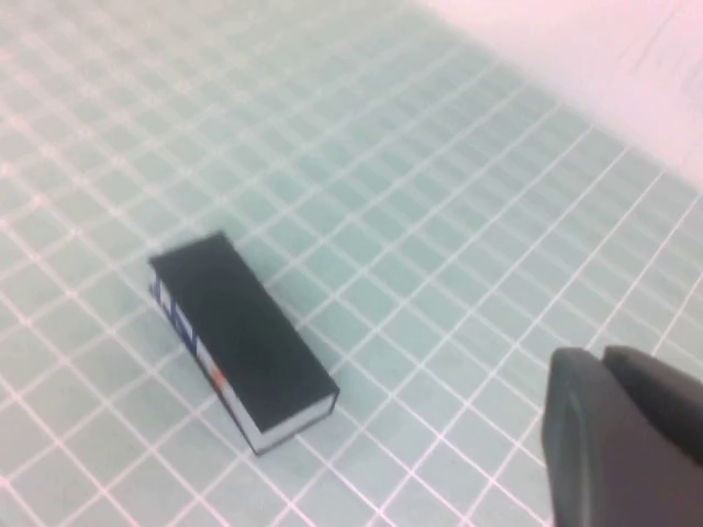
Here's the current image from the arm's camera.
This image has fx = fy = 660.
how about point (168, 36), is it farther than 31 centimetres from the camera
yes
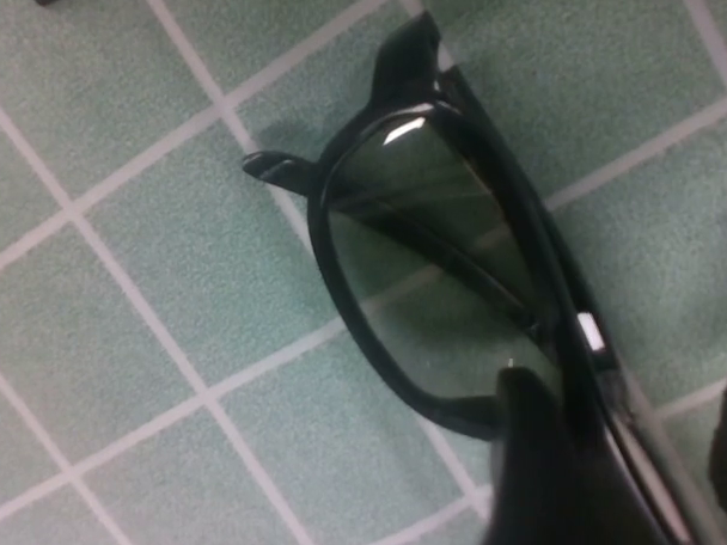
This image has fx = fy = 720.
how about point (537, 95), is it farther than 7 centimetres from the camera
yes
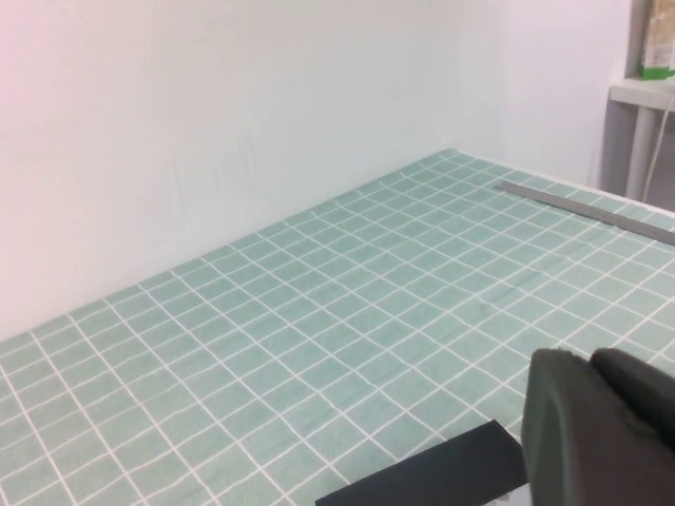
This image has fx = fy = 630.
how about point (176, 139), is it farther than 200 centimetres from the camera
no
